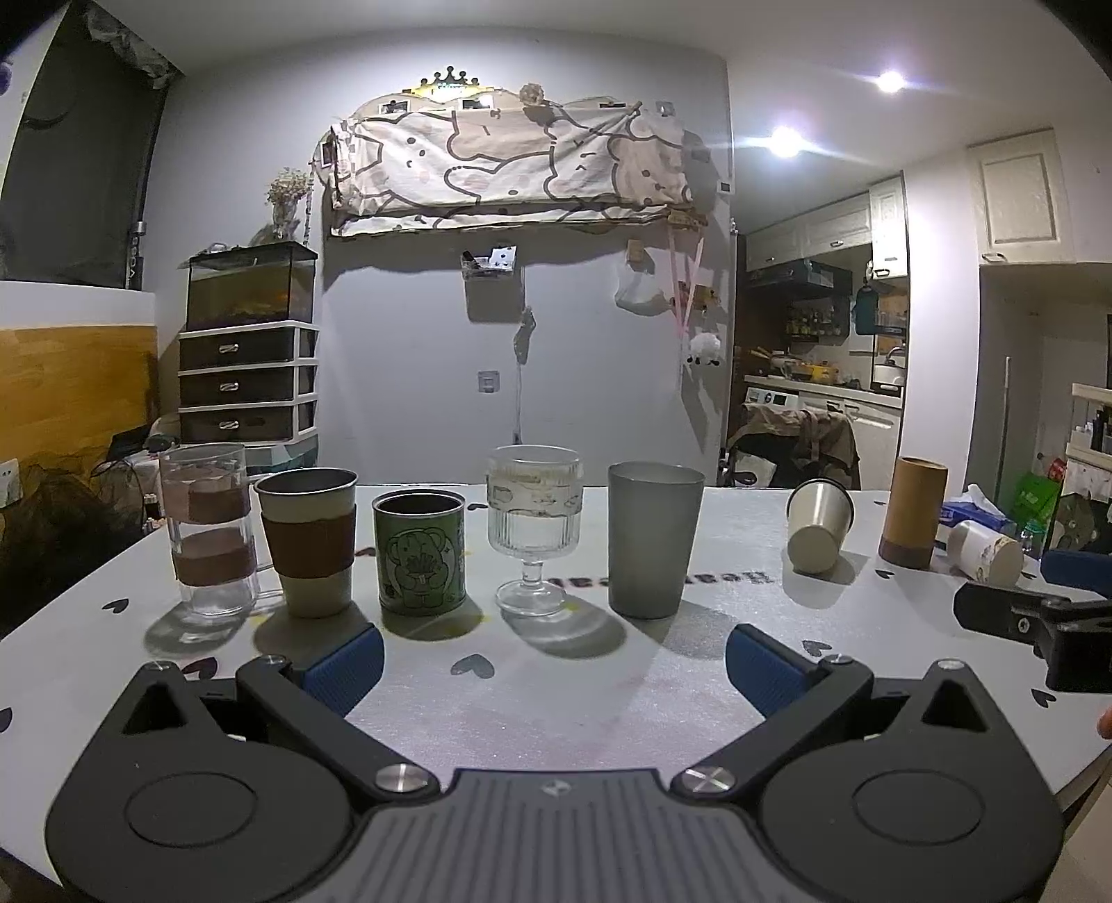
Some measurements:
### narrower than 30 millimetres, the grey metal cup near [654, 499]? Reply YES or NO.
NO.

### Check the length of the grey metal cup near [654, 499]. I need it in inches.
Approximately 4.8 inches.

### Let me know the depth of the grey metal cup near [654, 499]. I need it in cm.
Approximately 36.2 centimetres.

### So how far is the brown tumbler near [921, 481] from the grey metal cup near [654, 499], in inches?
Approximately 13.7 inches.

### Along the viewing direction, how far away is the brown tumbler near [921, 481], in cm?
Approximately 46.7 centimetres.

